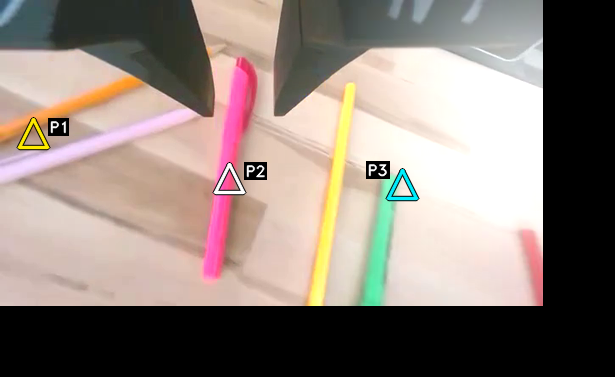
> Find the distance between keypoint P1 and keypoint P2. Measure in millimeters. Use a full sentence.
As the crow flies, keypoint P1 to keypoint P2 is 117mm.
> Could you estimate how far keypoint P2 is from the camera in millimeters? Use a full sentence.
The distance from the camera to keypoint P2 is 159mm.
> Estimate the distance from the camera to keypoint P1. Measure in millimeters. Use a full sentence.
Measured from the camera, keypoint P1 is 158mm away.
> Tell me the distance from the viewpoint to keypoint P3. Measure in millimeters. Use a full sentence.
The camera's distance to keypoint P3 comes out to 175mm.
